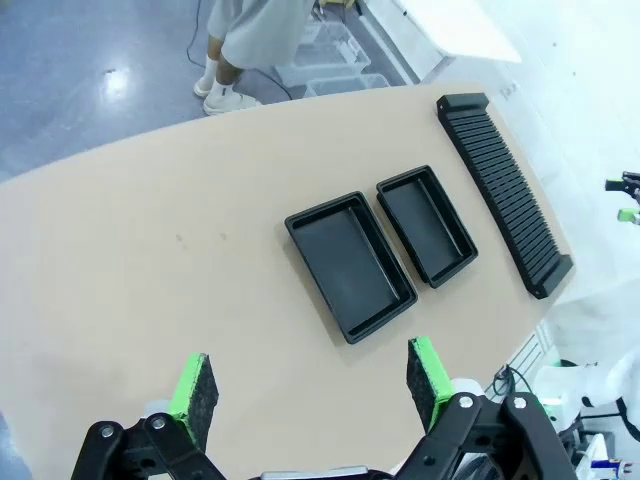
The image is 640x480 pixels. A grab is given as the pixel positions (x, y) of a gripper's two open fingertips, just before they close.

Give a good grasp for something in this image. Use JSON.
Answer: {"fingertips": [[372, 309], [384, 328]]}

